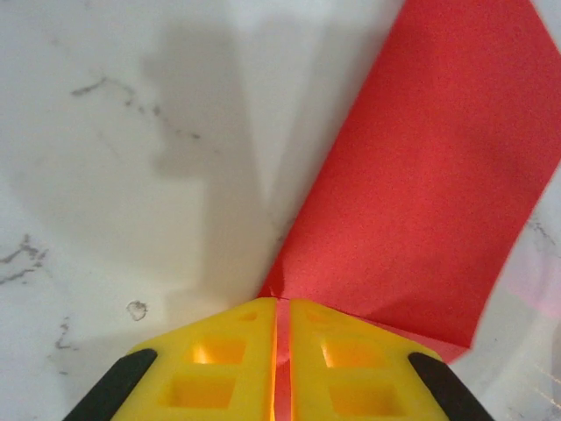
Depth estimate for point (61,45), please. (Unit: centimeters) Format: JSON

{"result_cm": 5.8}

dist point (123,178) to point (385,395) in centimeters? Format: JSON

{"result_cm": 6.3}

How far is point (123,178) from where the picture was taken in centimeters? Format: JSON

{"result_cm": 6.9}

